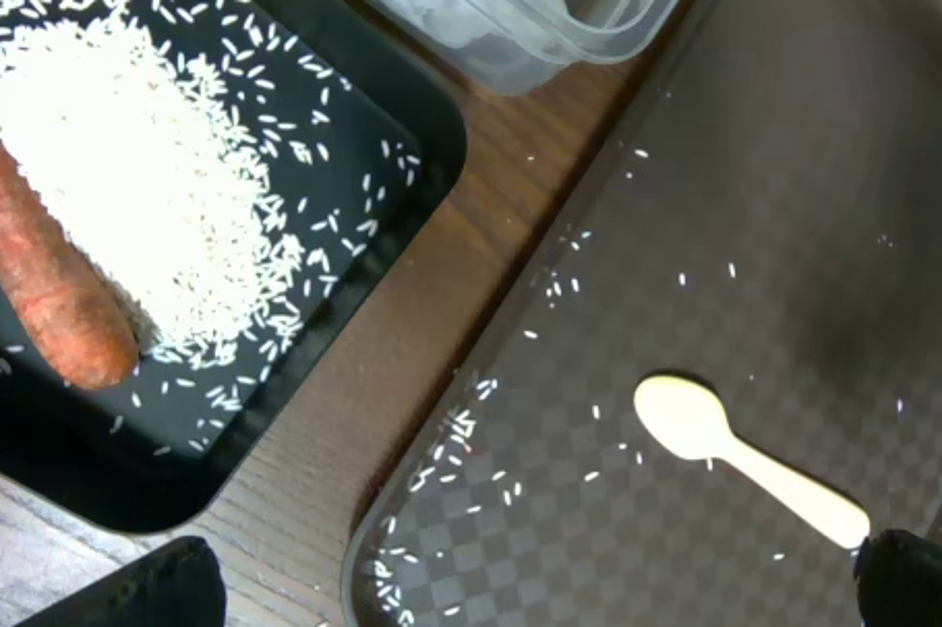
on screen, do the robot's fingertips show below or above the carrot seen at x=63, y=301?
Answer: Below.
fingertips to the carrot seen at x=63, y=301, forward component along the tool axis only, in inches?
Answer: 5.1 inches.
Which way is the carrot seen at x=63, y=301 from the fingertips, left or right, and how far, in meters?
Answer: Left 0.154 meters.
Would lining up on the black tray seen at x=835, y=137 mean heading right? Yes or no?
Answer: Yes.
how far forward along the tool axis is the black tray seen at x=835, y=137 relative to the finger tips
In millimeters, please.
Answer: 282 millimeters.
